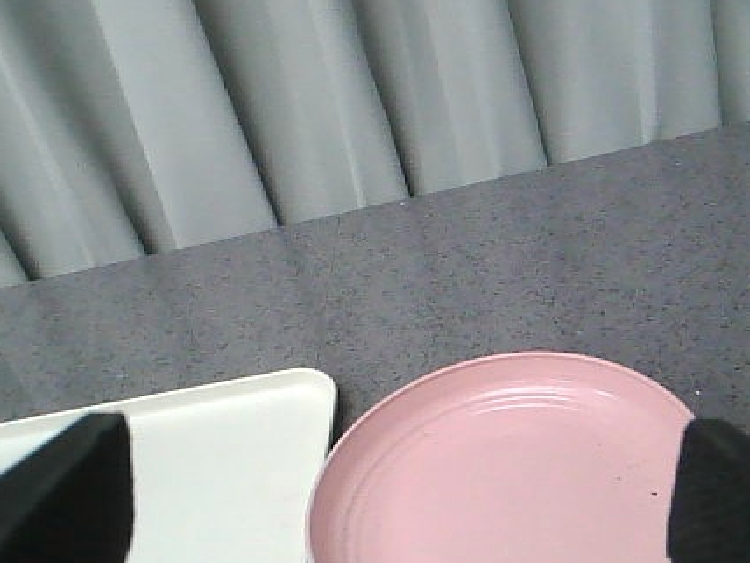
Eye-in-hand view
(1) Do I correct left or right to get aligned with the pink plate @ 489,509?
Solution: Right, no doubt.
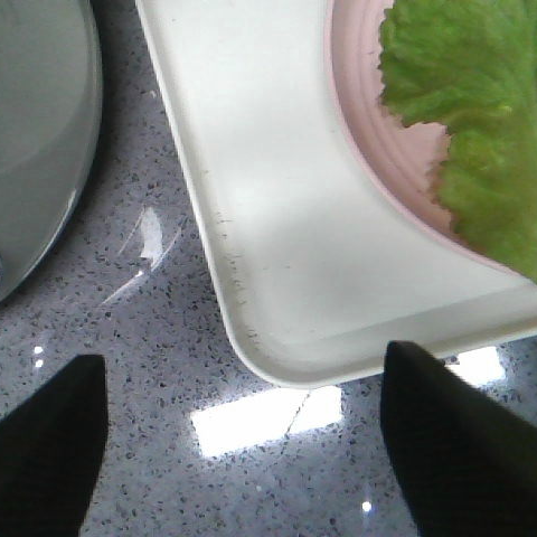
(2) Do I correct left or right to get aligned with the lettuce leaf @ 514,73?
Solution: Right, no doubt.
